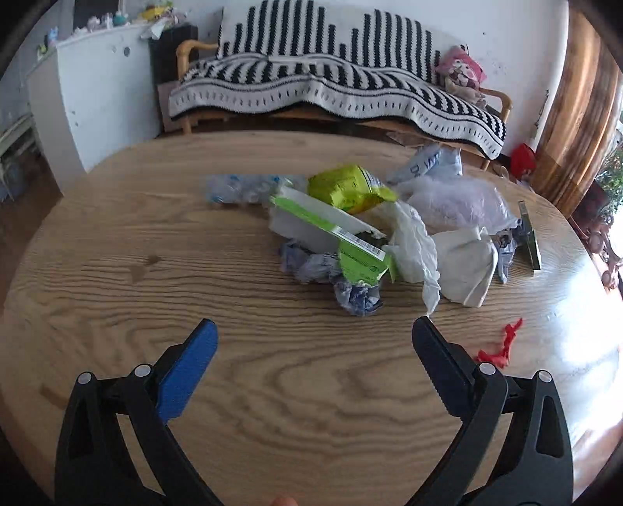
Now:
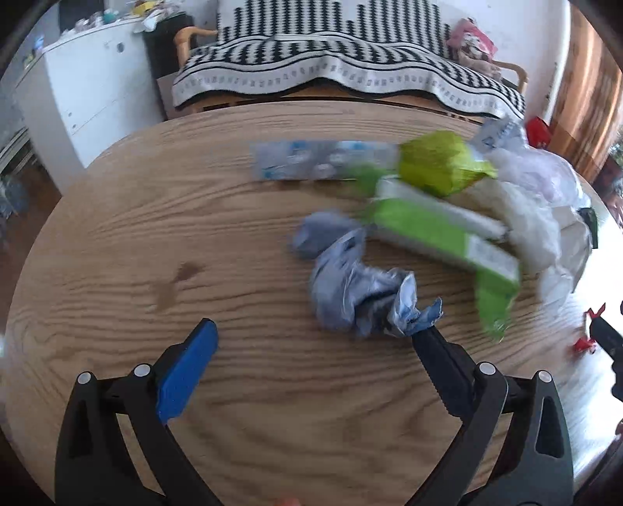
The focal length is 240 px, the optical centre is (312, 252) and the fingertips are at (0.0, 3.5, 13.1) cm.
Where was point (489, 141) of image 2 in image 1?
[415, 169]
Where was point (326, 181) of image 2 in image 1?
[257, 204]
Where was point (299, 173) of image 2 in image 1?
[235, 198]
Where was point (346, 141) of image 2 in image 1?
[271, 175]
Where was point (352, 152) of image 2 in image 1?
[272, 183]
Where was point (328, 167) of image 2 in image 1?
[255, 194]
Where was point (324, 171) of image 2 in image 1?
[253, 197]
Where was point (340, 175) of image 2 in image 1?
[262, 200]
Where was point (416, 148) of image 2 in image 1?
[319, 175]
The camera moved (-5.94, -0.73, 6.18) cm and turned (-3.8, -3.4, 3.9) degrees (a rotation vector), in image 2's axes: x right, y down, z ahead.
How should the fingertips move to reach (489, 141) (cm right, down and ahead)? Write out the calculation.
Same point in image 1: (415, 169)
Lens distortion: too large to triangulate
Estimated depth ≈ 19.3 cm
Right of the camera ≈ 20.0 cm
Down from the camera ≈ -12.5 cm
Offset = (right, down, depth) - fingertips = (20.0, -12.5, 19.3) - (0.0, 3.5, 13.1) = (20.0, -16.0, 6.2) cm
Would closing now pinch that exact spot? no
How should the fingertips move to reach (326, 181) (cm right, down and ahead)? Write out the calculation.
Same point in image 1: (257, 204)
Lens distortion: small
With the camera's turn undone = (257, 204) rotated by (3.8, 3.4, -3.9) degrees = (267, 191)
Disparity in x = 267 - 326 = -59 px
Pixels from centre = 267 - 312 = -45 px
Depth = (focal length · move right - pixels from centre · move ahead) / disparity = (240 · (-5.94) - (-45) · 6.18) / (-59) = (-1425.6 - (-278.1)) / (-59) = -1147.5 / (-59) = 19.4 cm
Right of the camera ≈ 1.2 cm
Down from the camera ≈ -6.0 cm
Offset = (right, down, depth) - fingertips = (1.2, -6.0, 19.4) - (0.0, 3.5, 13.1) = (1.2, -9.5, 6.3) cm
Would closing now pinch that exact spot? no
